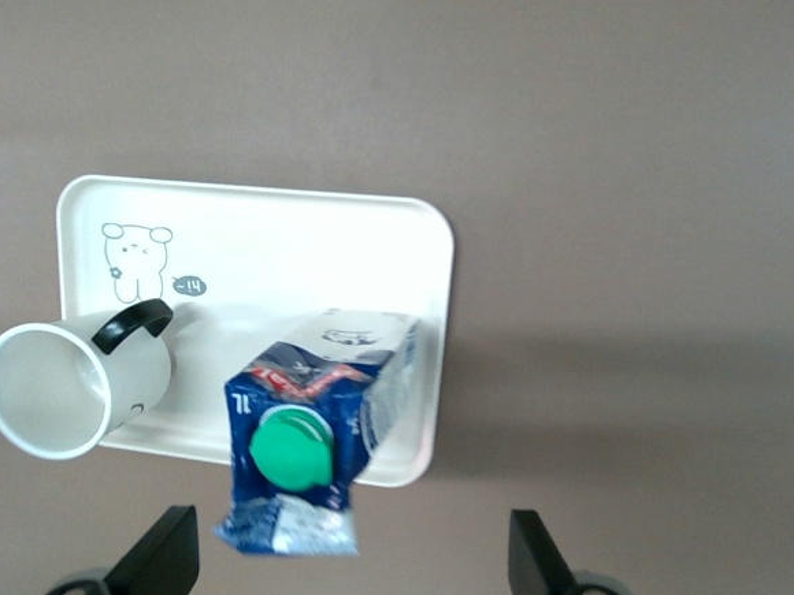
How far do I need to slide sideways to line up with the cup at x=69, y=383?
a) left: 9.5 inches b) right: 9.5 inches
a
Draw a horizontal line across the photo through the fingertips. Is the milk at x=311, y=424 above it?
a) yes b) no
a
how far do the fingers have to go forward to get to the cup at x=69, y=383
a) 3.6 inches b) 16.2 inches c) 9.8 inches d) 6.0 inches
c
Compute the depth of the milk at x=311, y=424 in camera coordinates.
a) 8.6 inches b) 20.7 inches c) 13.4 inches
a
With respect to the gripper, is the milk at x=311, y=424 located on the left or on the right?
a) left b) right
a
